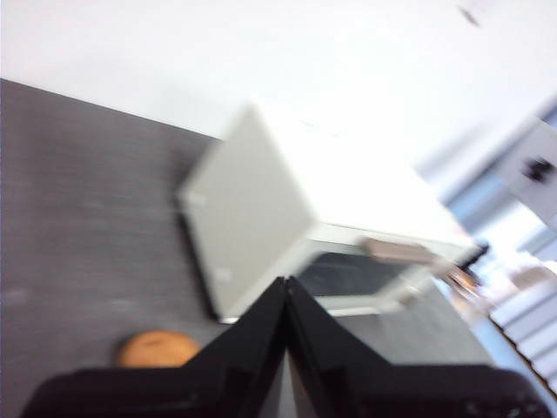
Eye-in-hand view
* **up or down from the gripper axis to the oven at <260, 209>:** Down.
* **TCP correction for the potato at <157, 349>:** Left 0.112 m / down 0.162 m.
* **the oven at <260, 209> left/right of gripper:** Left.
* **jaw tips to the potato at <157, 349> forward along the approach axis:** 0.174 m.
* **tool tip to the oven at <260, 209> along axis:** 0.271 m.
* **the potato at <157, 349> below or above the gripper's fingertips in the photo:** Below.
